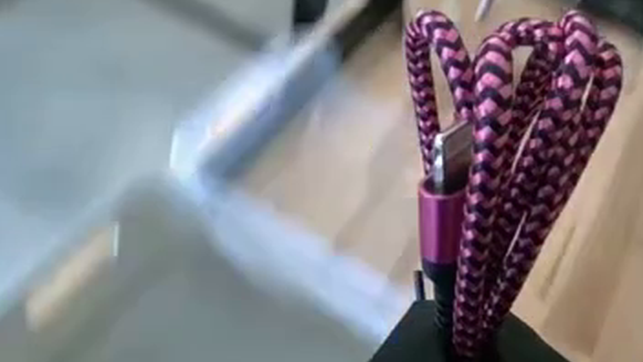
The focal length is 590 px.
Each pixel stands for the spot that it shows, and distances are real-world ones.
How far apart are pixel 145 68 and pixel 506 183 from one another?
1754 millimetres

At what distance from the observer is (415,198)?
17.21 inches

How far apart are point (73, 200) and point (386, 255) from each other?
1197mm

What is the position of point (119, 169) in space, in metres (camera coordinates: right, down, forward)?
(-0.475, -0.023, 1.507)

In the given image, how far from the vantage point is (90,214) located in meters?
0.314

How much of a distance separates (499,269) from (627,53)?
582 mm

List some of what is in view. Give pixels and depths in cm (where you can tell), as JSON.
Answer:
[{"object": "plug", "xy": [442, 198], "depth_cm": 8.8}, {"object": "bundled magenta braided USB cable", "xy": [503, 143]}]

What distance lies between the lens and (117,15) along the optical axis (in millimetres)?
1874

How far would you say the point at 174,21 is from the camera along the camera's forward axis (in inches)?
74.06

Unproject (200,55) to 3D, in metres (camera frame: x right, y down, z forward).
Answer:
(-0.335, -0.350, 1.790)

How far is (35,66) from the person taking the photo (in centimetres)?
170.1

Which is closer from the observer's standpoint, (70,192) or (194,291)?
(194,291)

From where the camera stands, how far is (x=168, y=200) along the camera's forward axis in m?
0.339

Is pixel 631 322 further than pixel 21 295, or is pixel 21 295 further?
pixel 631 322

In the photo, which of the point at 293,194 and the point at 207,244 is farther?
the point at 293,194

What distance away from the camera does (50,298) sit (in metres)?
0.306

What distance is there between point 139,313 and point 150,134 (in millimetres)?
1281

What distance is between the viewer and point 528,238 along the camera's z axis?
0.275 feet
